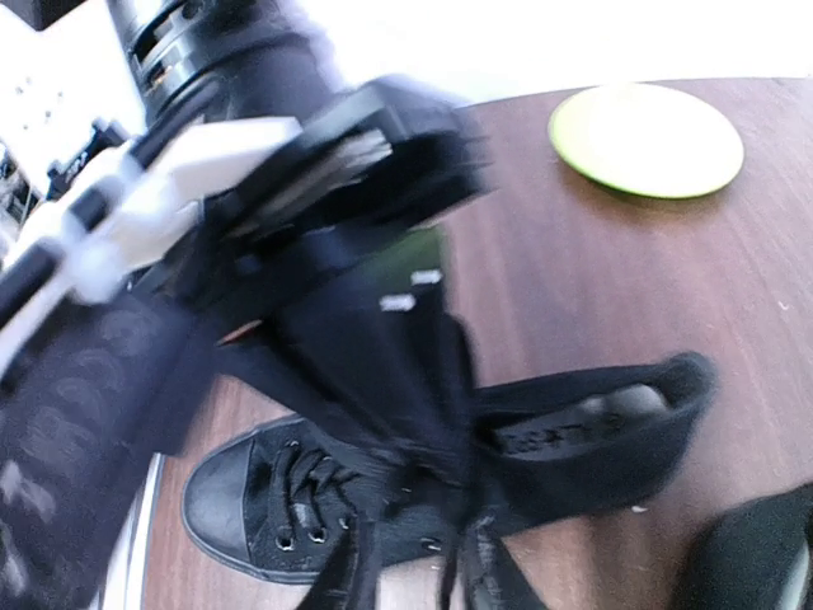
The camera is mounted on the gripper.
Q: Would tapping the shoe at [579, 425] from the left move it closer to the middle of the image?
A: no
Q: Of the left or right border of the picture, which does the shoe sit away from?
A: left
